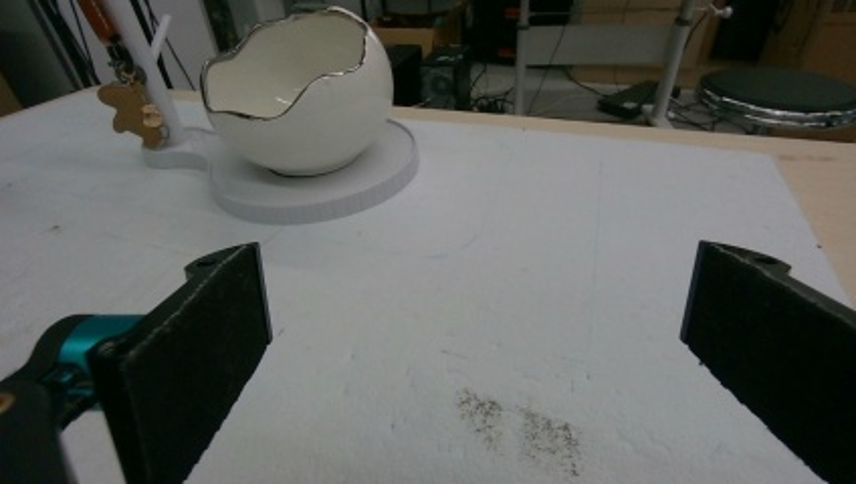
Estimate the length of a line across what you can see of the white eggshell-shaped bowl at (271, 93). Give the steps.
Actual span ≈ 12.5 cm
Edge pixels: (210, 120), (390, 72)
Span in the image = √((390 - 210)² + (120 - 72)²) = 186 px
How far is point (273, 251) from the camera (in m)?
0.279
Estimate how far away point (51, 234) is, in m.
0.309
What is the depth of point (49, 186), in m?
0.368
